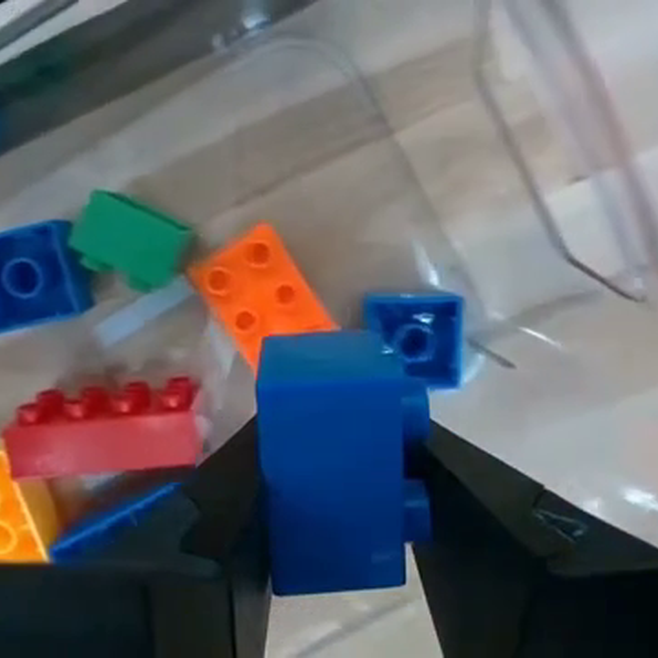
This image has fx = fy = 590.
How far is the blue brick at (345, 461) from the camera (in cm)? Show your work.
Physical size ~ 2.0 cm
Endpoints: (261, 467), (407, 457)
Size in pixels = sqrt((407 - 261)**2 + (467 - 457)**2) = 146 px
Distance from the camera = focal length * physical size / size in pixels = 590 * 2.0 / 146 = 8.1 cm
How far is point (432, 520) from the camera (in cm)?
8.4
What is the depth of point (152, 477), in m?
0.226
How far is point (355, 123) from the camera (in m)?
0.213
